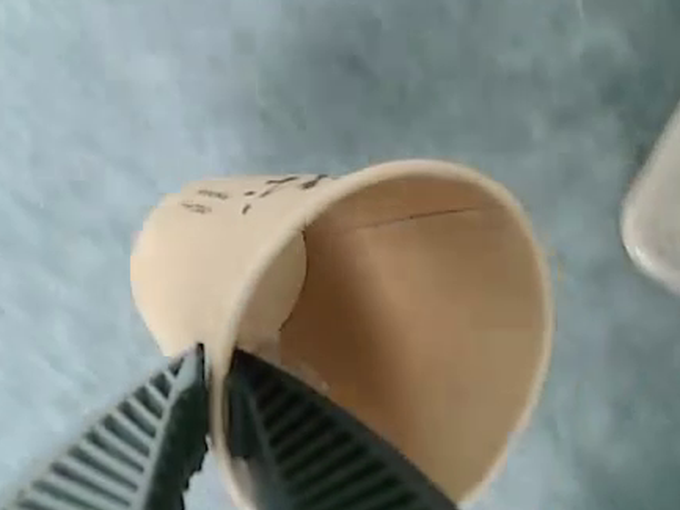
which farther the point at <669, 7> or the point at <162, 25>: The point at <162, 25>
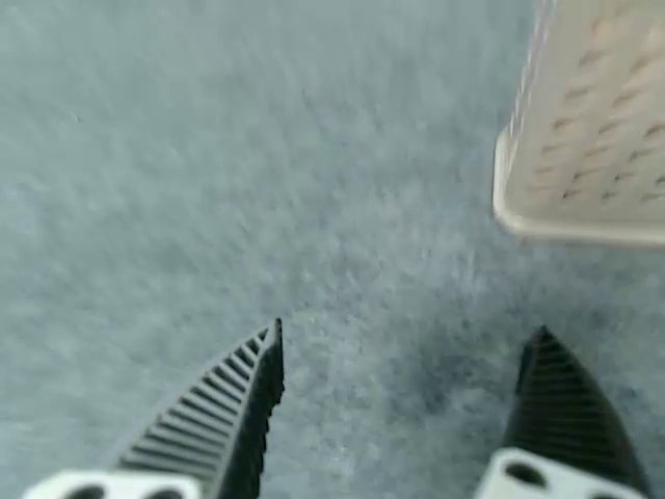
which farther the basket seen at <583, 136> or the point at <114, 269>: The point at <114, 269>
